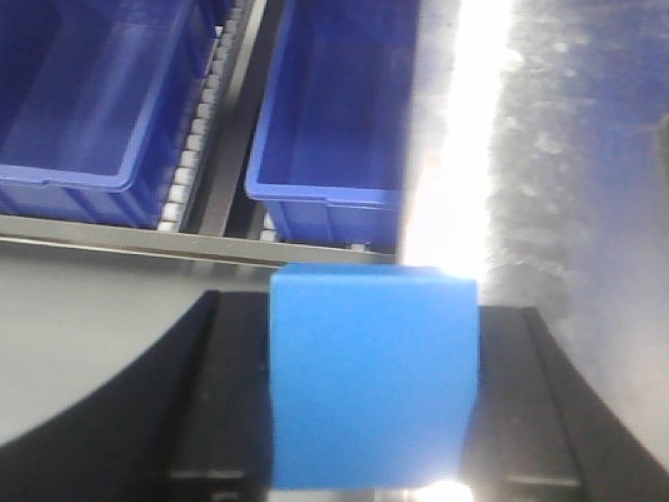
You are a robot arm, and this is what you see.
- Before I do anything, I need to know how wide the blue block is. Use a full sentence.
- The blue block is roughly 3.3 centimetres across.
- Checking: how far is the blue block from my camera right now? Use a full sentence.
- The distance from the camera to the blue block is 10.0 centimetres.
